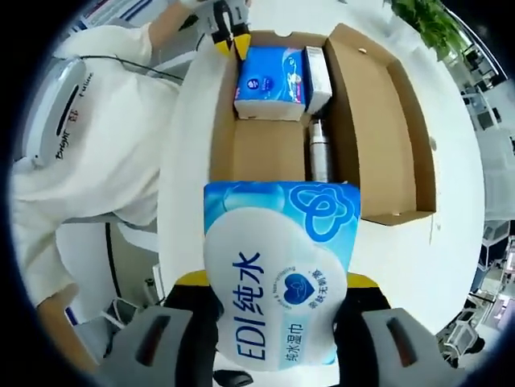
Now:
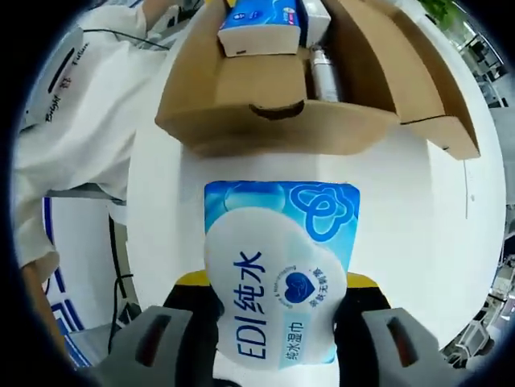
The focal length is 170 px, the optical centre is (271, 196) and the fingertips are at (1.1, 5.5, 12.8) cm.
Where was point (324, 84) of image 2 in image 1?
[319, 165]
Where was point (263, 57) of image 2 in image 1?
[270, 124]
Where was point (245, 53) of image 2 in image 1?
[255, 118]
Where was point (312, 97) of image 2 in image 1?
[308, 171]
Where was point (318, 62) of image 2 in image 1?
[316, 141]
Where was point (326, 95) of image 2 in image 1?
[319, 175]
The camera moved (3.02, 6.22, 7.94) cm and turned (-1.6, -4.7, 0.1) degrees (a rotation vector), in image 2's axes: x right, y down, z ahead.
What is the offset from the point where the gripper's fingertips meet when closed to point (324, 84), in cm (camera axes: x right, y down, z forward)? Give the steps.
Same point in image 1: (319, 165)
Lens distortion: too large to triangulate
Depth by eye ≈ 13.5 cm
Right of the camera ≈ 5.3 cm
Down from the camera ≈ -11.1 cm
Offset = (right, down, depth) − fingertips = (5.3, -11.1, 13.5) − (1.1, 5.5, 12.8) = (4.2, -16.6, 0.7) cm
Is that point where the fingertips would close? no
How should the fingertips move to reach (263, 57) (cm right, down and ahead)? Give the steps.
Same point in image 1: (270, 124)
Lens distortion: too large to triangulate
Depth by eye ≈ 17.1 cm
Right of the camera ≈ -1.0 cm
Down from the camera ≈ -18.7 cm
Offset = (right, down, depth) − fingertips = (-1.0, -18.7, 17.1) − (1.1, 5.5, 12.8) = (-2.1, -24.2, 4.3) cm
Is that point where the fingertips would close? no
